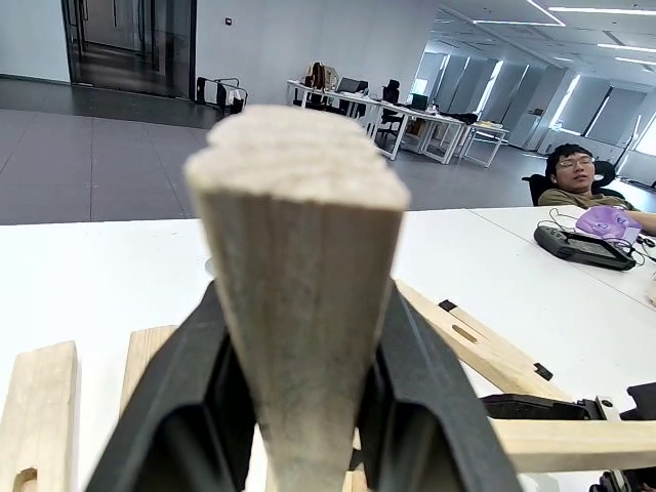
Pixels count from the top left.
The real-world distance between the spot at pixel 437,362 and the spot at pixel 38,449 is approximately 23 cm.
The spot at pixel 38,449 is at a depth of 17 cm.
The spot at pixel 26,286 appears at a camera distance of 27 cm.
Looking through the camera, the spot at pixel 121,276 is about 31 cm away.
The z-distance from the camera to the spot at pixel 565,269 is 61 cm.
The range from the camera to the spot at pixel 121,290 is 30 cm.
Relative to the camera, the spot at pixel 186,280 is deeper than the spot at pixel 437,362 by 27 cm.
The vector from the spot at pixel 565,269 to the spot at pixel 186,280 has a length of 68 cm.
